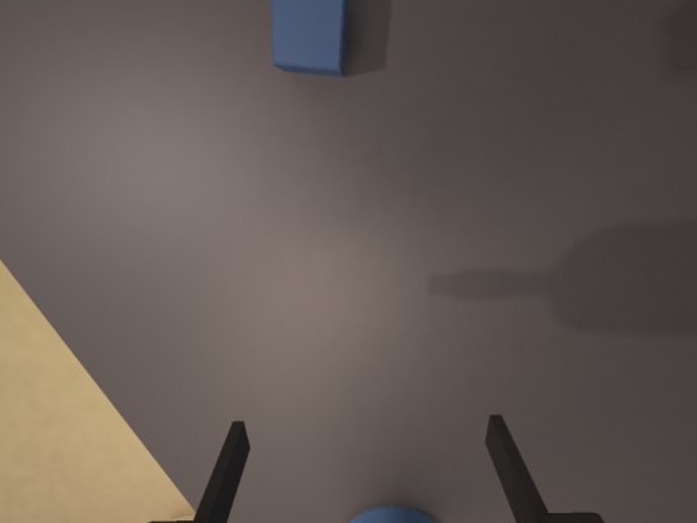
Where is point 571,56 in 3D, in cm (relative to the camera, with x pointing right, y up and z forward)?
(11.1, 10.1, 17.0)

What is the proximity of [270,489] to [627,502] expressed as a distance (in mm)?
330

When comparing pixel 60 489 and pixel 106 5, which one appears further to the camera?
pixel 60 489

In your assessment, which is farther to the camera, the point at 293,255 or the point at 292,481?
the point at 292,481

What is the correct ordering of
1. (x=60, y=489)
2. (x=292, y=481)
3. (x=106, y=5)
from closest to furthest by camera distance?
(x=106, y=5)
(x=292, y=481)
(x=60, y=489)

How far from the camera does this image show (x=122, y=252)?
22.0cm

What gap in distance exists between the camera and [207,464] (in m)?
0.298

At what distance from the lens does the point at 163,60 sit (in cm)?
17.8

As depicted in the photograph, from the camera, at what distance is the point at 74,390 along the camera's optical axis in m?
1.386

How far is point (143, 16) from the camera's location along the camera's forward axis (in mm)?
171

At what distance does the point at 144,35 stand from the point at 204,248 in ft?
0.368

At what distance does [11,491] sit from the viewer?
5.436ft

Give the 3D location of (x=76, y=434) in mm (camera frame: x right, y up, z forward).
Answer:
(-1187, -763, 1487)

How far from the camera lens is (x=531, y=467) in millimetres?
287

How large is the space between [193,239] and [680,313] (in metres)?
0.324

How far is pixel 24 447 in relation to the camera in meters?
1.529

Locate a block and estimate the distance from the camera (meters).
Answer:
[308, 26], 0.145 meters

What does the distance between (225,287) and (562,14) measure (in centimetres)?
23.6
